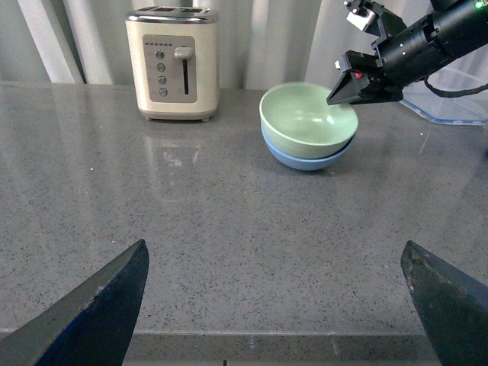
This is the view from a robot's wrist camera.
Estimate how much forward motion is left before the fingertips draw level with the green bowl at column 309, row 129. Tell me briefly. 0.384 metres more.
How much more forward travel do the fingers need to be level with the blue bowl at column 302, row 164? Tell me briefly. 0.309 metres forward.
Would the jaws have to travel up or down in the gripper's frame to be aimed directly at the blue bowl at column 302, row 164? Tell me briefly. It's down in the gripper's frame.
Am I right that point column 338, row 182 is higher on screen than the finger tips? Yes.
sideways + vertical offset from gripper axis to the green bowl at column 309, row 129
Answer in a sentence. The gripper should go 0.095 metres to the right and 0.091 metres down.
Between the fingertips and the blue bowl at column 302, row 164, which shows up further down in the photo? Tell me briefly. In the photo, the fingertips appear further down.
